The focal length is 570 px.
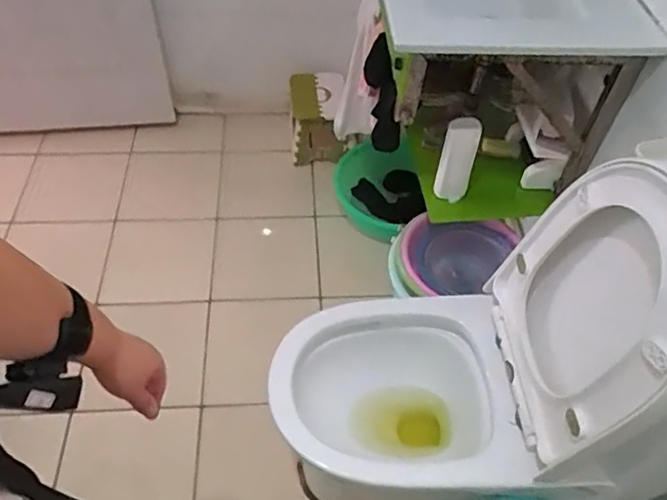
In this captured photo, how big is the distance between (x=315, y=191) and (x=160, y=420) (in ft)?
3.069

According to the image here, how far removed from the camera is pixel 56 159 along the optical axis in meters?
2.044

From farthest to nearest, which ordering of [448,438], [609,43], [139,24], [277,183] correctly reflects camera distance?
[277,183], [139,24], [448,438], [609,43]

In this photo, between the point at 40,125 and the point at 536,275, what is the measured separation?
1.803 metres

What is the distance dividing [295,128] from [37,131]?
3.052ft

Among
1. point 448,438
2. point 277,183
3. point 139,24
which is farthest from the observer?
point 277,183

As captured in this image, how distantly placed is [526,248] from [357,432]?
50.0 cm

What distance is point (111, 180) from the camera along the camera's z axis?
2038 millimetres

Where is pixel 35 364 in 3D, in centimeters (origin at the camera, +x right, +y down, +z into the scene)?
(-24.5, 9.4, 46.9)

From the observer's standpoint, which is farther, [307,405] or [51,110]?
[51,110]

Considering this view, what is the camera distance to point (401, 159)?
5.999 feet

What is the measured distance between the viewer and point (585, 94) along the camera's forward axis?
3.757ft

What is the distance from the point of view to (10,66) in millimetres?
1928

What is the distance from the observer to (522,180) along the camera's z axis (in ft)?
4.403

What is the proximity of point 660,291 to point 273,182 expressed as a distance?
139.2cm

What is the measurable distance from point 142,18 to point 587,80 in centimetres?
129.9

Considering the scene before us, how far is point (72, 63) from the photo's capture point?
6.265ft

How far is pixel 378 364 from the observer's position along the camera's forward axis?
1.179 m

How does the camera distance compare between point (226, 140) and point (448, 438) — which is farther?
point (226, 140)

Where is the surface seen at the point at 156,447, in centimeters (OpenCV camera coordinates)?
(-40.8, 45.5, 131.4)

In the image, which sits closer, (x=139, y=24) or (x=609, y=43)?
(x=609, y=43)

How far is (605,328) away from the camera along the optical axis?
916mm

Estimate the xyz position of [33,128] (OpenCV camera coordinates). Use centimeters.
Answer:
(-107.0, -43.5, 203.2)
